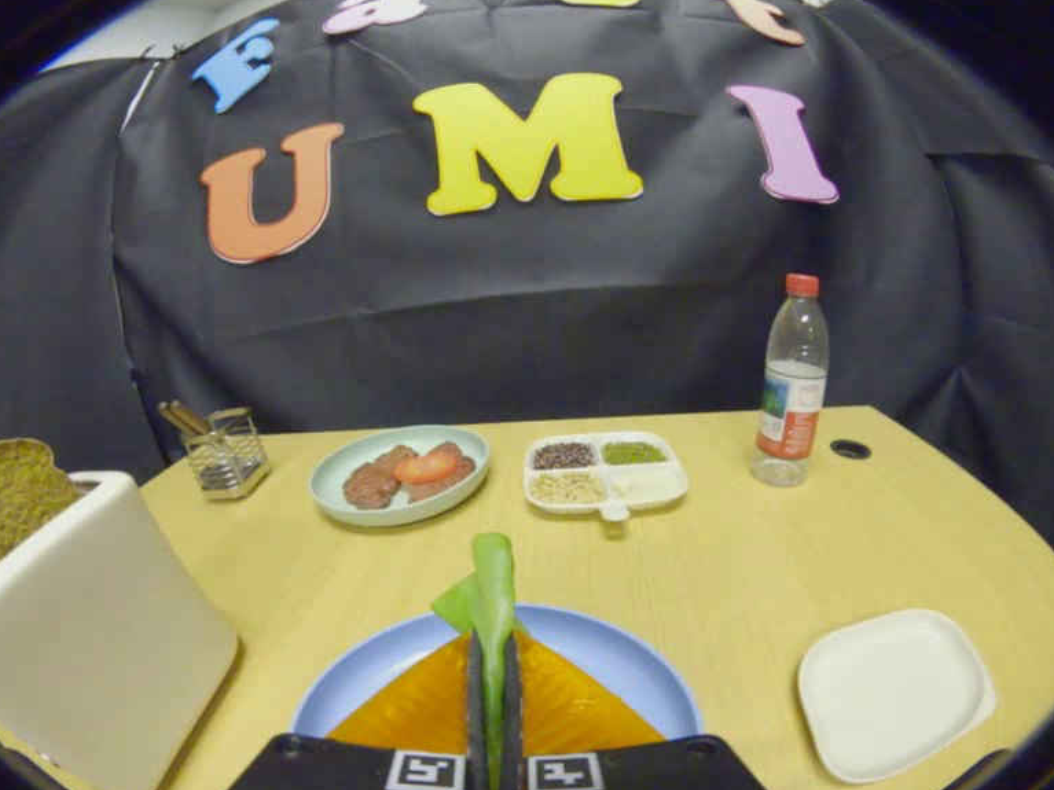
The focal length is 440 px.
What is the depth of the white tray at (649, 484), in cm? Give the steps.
Physical size ≈ 16.6 cm
Edges: (522, 476), (686, 476)
Size in pixels = 686 − 522 = 164 px
Depth = focal length × physical size ÷ size in pixels = 440 × 16.6 ÷ 164 = 44.5 cm
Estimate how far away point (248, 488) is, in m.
0.470
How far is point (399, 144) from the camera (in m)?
0.562
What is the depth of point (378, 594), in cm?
30.1
